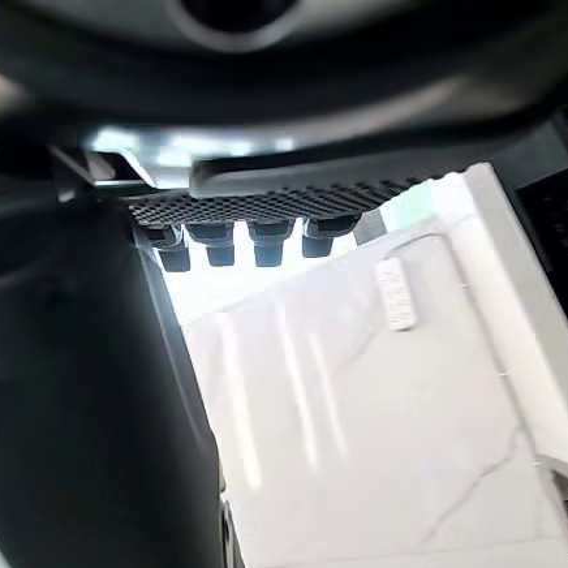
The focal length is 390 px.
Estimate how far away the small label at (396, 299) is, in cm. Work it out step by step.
Actual span ≈ 15.8 cm
Endpoints: (386, 259), (405, 330)
Apparent span = √((405 − 386)² + (330 − 259)²) = 73 px
Distance from the camera = focal length × actual span ÷ apparent span = 390 × 15.8 ÷ 73 = 84.4 cm
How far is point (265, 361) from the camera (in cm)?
90.1
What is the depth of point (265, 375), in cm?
89.0
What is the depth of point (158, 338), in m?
0.06
